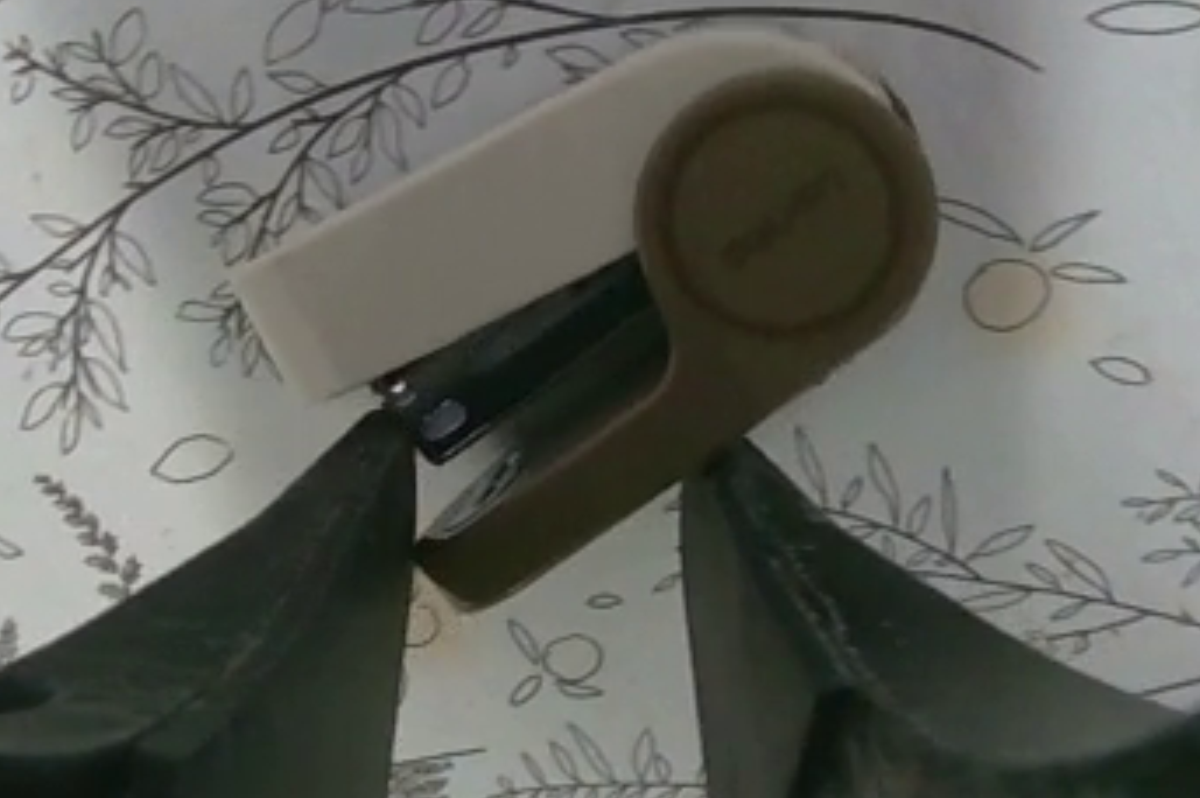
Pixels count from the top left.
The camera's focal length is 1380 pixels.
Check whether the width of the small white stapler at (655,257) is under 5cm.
Yes
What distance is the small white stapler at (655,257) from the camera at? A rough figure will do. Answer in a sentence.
Measured from the camera, the small white stapler at (655,257) is 5in away.
